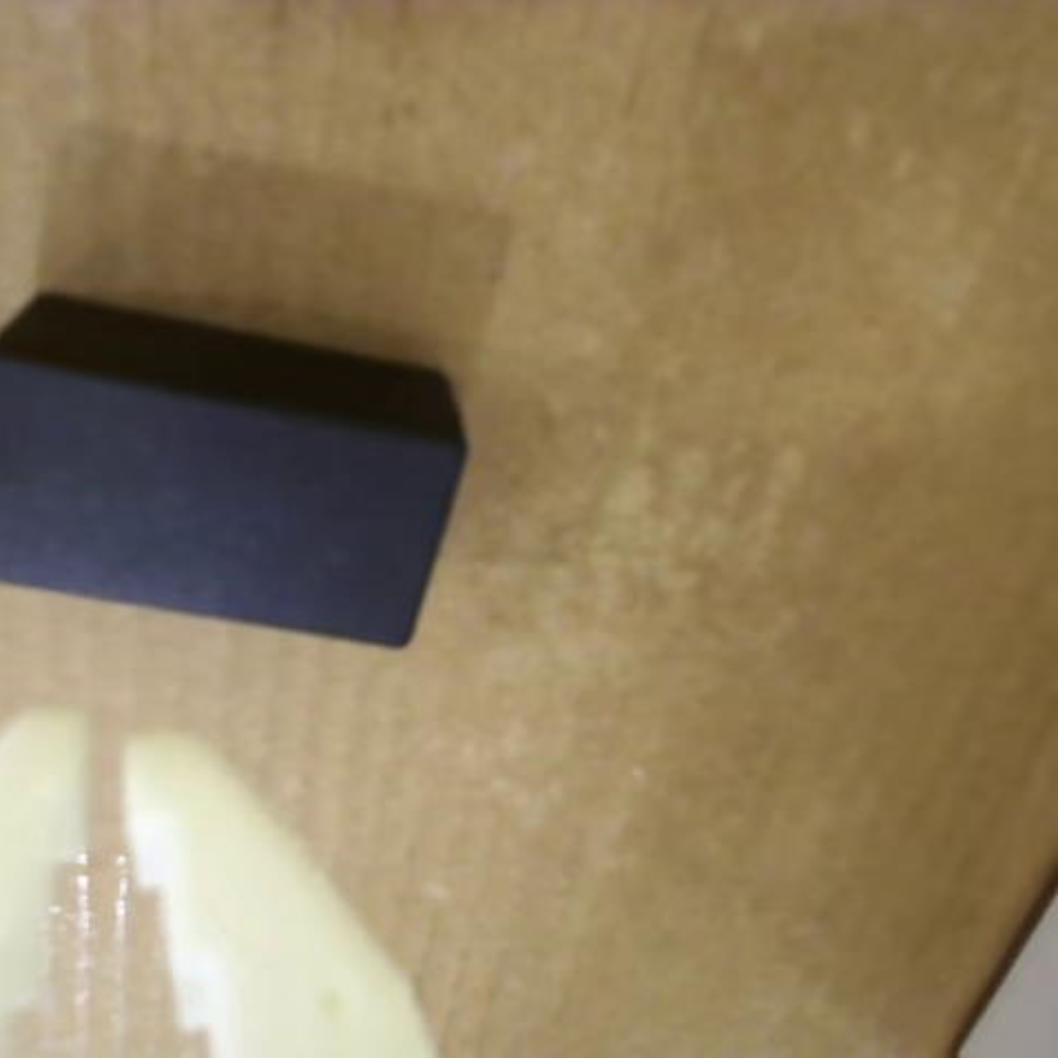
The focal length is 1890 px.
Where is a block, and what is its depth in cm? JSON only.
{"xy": [215, 472], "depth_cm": 13.4}
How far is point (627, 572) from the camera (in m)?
0.166
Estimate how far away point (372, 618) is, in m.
0.143
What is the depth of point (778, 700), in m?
0.176
